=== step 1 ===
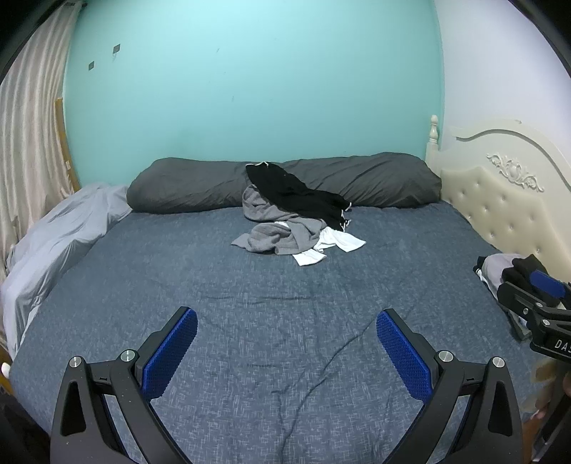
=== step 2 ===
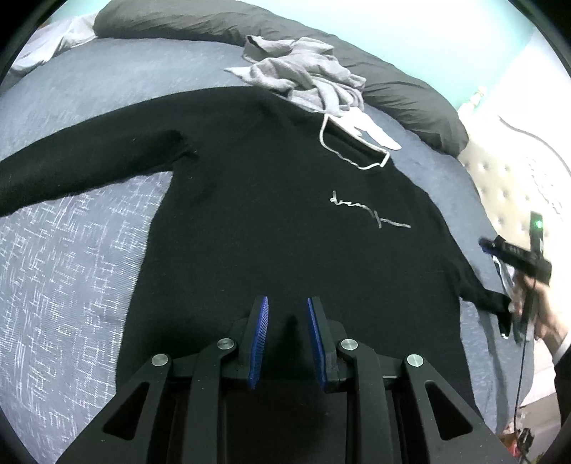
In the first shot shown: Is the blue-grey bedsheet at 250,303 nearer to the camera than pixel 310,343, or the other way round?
pixel 310,343
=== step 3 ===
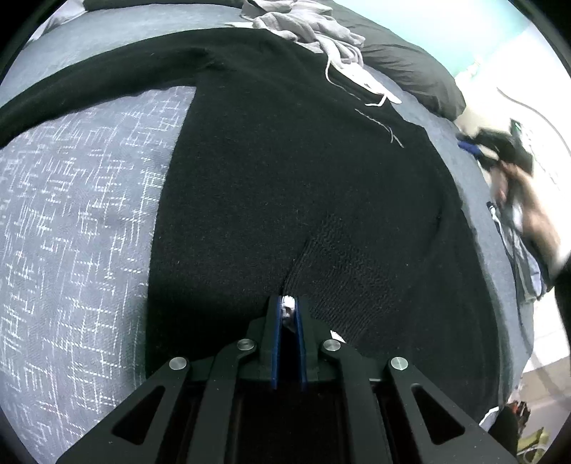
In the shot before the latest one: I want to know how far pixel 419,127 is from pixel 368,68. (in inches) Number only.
14.3
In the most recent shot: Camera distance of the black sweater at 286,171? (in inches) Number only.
5.7
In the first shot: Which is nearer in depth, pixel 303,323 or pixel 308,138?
pixel 303,323
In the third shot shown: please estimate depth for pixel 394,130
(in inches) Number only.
11.6
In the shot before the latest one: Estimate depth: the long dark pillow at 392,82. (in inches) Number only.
25.7
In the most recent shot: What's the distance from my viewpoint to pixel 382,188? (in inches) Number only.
7.6
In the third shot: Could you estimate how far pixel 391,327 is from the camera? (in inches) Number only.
5.6
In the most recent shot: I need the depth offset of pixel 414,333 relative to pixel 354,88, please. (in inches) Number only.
-7.0
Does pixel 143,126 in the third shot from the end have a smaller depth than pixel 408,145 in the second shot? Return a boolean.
false
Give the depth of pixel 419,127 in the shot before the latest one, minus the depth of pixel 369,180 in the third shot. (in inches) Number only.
23.1
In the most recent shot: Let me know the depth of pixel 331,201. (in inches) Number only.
6.1
